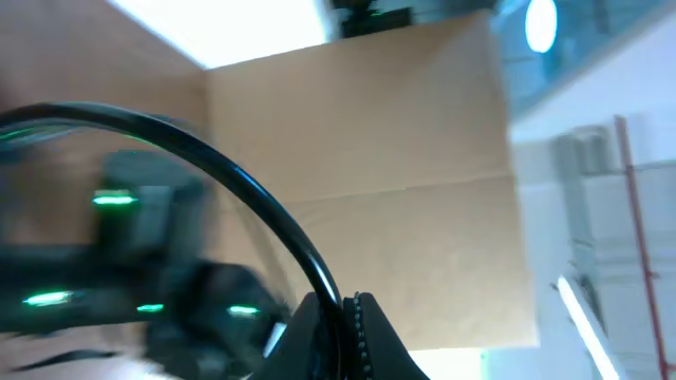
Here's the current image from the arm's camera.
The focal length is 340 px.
Q1. So how far is the spot at pixel [601, 151] from the spot at pixel [491, 62] (mm)? Roughly is fine.
A1. Roughly 2937mm

Q2. The cardboard wall seen at [400, 137]: less than 400mm from camera? Reply YES or NO.
A2. NO

